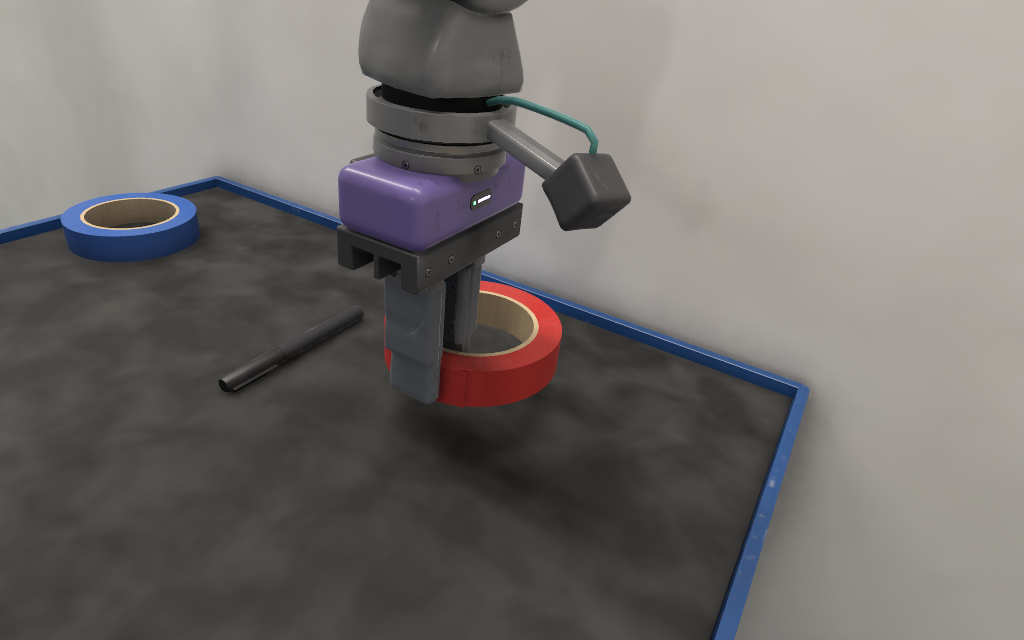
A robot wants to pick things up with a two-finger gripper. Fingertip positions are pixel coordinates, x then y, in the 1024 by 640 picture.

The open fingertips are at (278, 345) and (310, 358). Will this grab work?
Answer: Yes

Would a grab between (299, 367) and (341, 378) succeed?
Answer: No

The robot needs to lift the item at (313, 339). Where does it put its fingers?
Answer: [[278, 335], [323, 363]]

